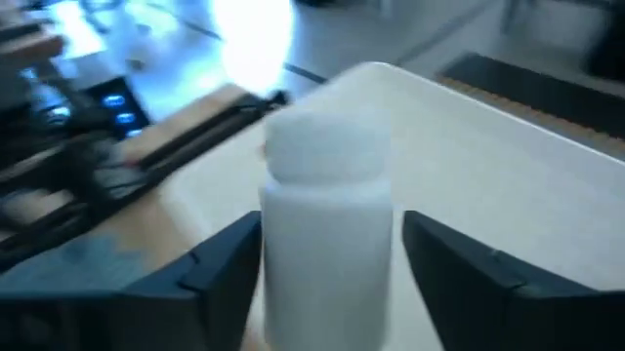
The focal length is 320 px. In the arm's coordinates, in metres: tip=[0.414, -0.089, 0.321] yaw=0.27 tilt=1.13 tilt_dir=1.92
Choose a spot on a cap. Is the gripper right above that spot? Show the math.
Cap: pixel (327, 146)
Spot straight below the gripper: (341, 229)
Error right in the picture ≈ -0.001 m
Error up in the picture ≈ 0.003 m
Picture right, in the arm's axes = (cos(yaw), sin(yaw)) = (cos(0.27), sin(0.27)) = (0.964, 0.267)
Picture up, in the arm's axes = (-sin(yaw), cos(yaw)) = (-0.267, 0.964)
Move = error right × picture right + error up × picture up = -0.001 × (0.964, 0.267) + 0.003 × (-0.267, 0.964) = (-0.002, 0.003) m
Goal = tip + move = (0.414, -0.089) + (-0.002, 0.003) = (0.412, -0.086) m
Distance to move = √((-0.002)² + 0.003²) = 0.004 m
Lined up (within 0.02 m)? 0.004 < 0.02, so yes
